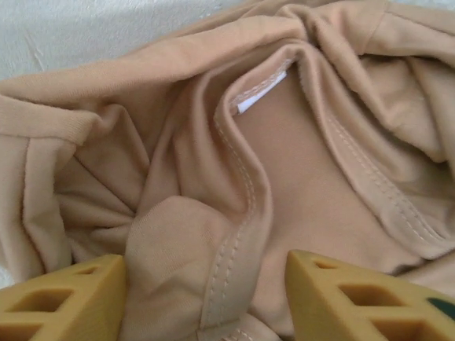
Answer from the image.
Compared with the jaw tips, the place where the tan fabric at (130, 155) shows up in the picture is higher.
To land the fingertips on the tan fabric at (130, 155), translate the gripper 27 millimetres left, 20 millimetres up and 34 millimetres forward.
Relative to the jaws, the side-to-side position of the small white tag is 16 millimetres right.
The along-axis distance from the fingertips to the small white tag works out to 46 millimetres.
